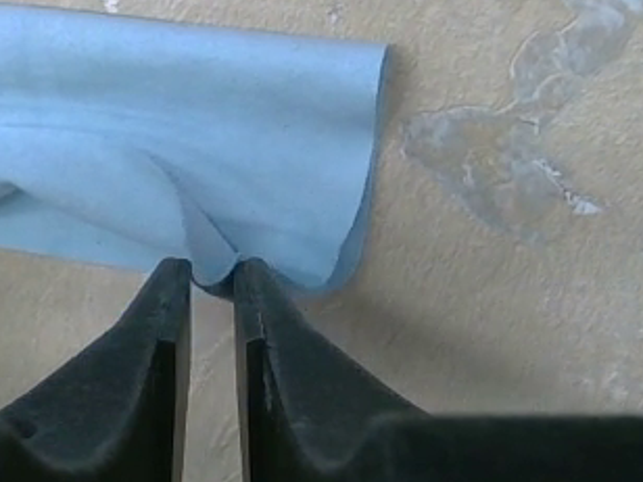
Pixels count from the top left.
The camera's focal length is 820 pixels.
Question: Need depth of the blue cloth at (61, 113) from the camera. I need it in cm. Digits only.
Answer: 16.2

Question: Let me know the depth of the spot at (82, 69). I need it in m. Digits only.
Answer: 0.157

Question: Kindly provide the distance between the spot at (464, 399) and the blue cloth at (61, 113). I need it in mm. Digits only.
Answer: 100

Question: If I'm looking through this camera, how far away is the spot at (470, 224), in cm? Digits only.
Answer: 16.1

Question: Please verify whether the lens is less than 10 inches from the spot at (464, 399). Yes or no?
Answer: Yes.

